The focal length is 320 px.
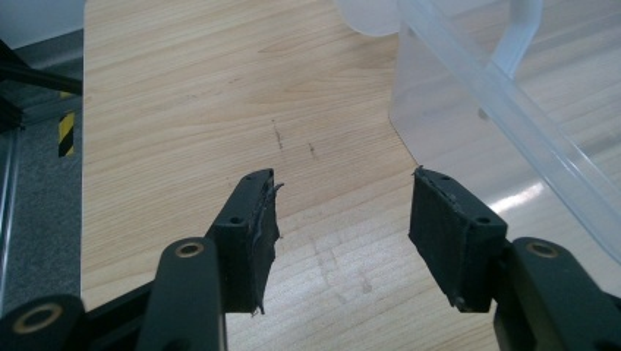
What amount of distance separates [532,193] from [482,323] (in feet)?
0.24

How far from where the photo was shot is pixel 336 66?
0.27 m

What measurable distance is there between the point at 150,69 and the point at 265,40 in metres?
0.11

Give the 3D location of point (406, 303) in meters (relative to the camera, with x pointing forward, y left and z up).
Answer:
(0.178, -0.053, -0.072)

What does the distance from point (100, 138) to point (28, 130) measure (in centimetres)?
115.1

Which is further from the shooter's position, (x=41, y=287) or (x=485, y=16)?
(x=41, y=287)

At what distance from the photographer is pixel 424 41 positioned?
150 millimetres

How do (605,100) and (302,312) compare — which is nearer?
(302,312)

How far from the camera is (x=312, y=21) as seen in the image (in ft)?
0.99

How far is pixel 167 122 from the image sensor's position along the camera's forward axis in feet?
0.85

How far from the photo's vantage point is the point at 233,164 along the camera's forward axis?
0.765 feet

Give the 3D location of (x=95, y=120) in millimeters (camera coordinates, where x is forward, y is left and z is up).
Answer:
(266, 181, 46)

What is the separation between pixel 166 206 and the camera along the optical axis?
221 mm

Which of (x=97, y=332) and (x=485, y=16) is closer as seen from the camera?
(x=97, y=332)

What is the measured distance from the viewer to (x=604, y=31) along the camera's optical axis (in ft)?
0.85

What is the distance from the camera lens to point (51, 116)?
1.10 metres

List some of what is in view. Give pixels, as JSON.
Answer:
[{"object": "clear plastic bin", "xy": [506, 110]}]

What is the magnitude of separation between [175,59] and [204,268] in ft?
0.93
